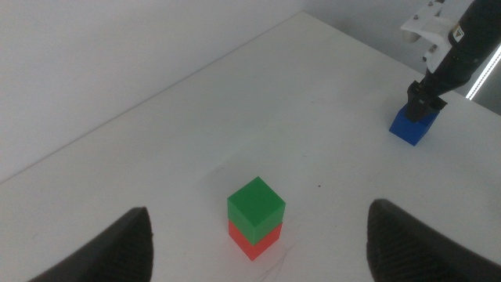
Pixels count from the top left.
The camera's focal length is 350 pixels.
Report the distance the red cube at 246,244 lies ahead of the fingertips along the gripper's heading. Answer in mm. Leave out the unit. 286
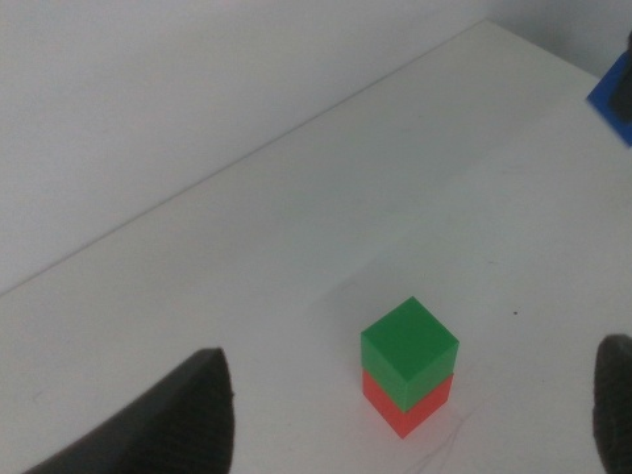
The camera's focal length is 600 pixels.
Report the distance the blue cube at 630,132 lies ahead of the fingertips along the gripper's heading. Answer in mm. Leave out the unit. 286
